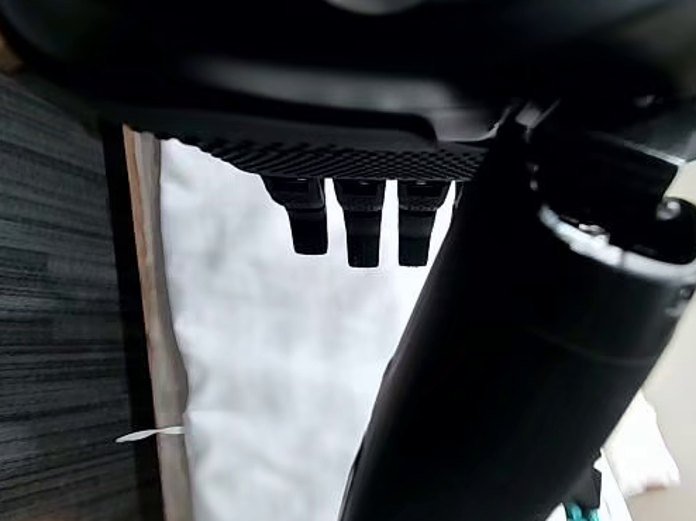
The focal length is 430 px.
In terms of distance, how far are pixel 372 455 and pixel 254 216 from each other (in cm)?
33.8

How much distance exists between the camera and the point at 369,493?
0.251 feet

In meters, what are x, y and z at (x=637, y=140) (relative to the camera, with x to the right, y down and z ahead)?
(0.040, -0.017, 0.055)

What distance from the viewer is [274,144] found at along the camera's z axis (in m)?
0.080

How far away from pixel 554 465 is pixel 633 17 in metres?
0.061

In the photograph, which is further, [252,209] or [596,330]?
[252,209]

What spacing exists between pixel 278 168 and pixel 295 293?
0.920 ft

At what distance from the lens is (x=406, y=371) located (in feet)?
0.239

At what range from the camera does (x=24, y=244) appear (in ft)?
2.401

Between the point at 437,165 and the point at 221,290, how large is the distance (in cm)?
33.8

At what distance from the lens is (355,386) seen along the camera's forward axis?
33.7 cm

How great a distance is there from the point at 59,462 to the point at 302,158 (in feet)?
2.602

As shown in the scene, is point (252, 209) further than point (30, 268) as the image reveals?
No

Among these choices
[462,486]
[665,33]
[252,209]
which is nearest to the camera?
[665,33]

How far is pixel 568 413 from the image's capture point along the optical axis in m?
0.058

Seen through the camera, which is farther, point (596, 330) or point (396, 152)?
point (396, 152)

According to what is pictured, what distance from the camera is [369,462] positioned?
0.078 meters

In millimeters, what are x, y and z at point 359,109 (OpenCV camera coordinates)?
(2, -22, 63)

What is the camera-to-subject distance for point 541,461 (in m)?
0.062

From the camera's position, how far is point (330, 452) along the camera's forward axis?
33.5 cm

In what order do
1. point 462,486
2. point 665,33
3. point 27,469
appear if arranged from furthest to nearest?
point 27,469 → point 462,486 → point 665,33

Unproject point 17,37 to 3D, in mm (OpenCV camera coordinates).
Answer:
(-40, -27, 57)

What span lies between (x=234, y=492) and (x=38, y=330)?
52.9 cm
